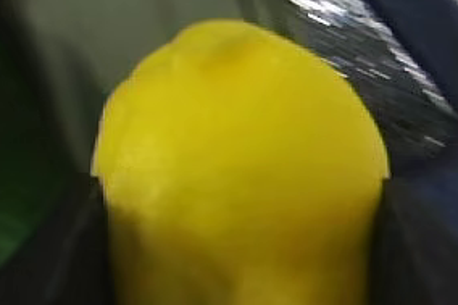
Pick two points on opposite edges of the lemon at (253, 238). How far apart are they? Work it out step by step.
Actual span ≈ 3.5 cm
Edges: (110, 225), (366, 249)
Span in the image = sqrt((366 - 110)^2 + (249 - 225)^2) = 257 px
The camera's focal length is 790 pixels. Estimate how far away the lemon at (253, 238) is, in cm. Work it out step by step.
Distance from the camera = focal length * actual span / span in the image = 790 * 3.5 / 257 = 10.8 cm
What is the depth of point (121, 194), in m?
0.108
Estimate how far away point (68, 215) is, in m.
0.102
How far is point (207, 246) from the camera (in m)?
0.102
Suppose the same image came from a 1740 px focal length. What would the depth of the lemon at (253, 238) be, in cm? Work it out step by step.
Distance from the camera = focal length * actual span / span in the image = 1740 * 3.5 / 257 = 23.7 cm
